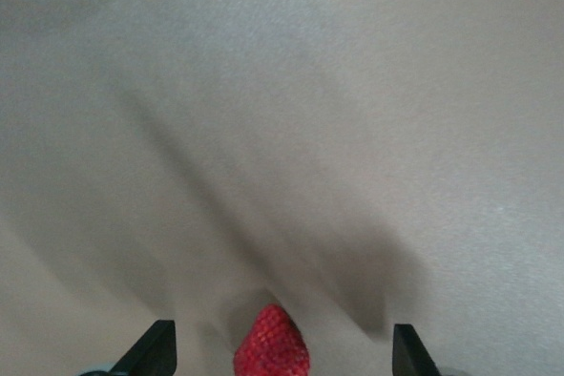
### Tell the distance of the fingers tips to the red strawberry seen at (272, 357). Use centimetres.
About 2.3 cm from the red strawberry seen at (272, 357).

